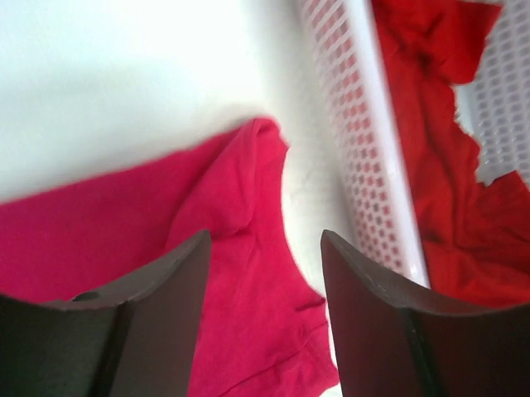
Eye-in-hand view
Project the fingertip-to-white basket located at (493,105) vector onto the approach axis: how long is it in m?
About 0.205 metres
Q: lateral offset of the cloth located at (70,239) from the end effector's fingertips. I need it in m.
0.132 metres to the left
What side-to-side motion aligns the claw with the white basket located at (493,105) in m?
0.239 metres to the right
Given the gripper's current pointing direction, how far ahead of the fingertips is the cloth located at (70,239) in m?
About 0.034 metres
